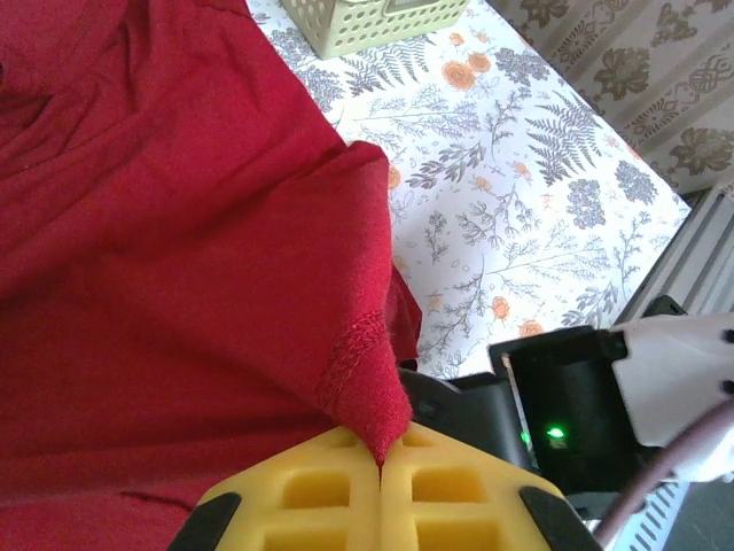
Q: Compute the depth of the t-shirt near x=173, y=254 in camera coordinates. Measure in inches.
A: Estimated at 12.0 inches.
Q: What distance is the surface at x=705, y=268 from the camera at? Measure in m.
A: Roughly 0.515 meters from the viewpoint.
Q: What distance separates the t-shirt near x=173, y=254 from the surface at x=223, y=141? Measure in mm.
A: Around 108 millimeters.
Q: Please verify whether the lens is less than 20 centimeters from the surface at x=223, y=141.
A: No
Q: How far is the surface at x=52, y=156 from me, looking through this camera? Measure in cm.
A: It's 32.0 centimeters away.
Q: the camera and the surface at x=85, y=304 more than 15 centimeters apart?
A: Yes
